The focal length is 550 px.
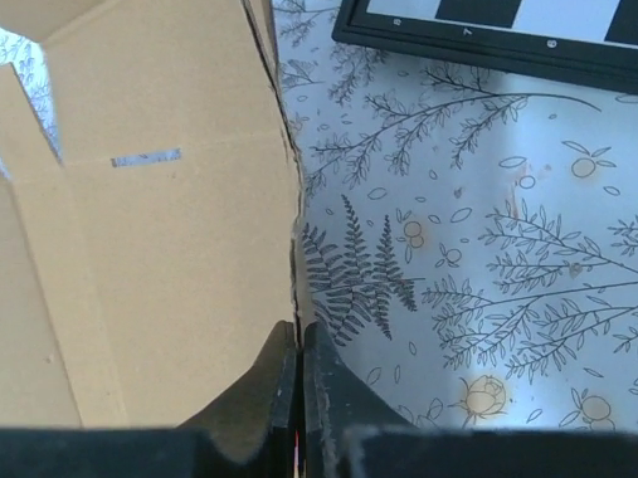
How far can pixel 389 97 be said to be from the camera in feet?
0.909

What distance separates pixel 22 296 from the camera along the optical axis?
1.070 feet

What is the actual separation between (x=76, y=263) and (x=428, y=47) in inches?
9.20

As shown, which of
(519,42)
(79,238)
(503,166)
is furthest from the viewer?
(79,238)

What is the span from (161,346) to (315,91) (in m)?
0.167

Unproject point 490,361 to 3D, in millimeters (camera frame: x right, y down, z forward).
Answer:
(76, 55, 241)

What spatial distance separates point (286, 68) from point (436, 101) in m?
0.096

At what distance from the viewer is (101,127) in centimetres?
29.3

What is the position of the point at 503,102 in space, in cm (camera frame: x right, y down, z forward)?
(8.2, -6.0, 24.5)

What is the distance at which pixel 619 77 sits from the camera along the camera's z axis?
20.3cm

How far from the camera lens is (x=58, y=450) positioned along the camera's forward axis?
0.104 ft

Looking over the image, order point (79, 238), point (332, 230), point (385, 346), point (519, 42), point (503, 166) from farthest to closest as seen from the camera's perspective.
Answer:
point (79, 238) > point (332, 230) > point (385, 346) > point (503, 166) > point (519, 42)

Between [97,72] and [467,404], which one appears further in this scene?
[97,72]

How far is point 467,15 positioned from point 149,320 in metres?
0.225

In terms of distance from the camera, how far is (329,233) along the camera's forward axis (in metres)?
0.292

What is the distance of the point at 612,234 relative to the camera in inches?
8.57

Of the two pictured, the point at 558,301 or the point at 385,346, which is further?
the point at 385,346

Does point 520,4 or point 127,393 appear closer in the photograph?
point 520,4

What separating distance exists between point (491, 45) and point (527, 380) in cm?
14.1

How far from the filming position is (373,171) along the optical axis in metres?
0.279

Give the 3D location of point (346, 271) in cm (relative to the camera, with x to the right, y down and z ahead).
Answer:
(1.4, 1.7, 28.5)

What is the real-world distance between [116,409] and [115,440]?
333mm

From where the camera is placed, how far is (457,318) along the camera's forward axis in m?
0.250
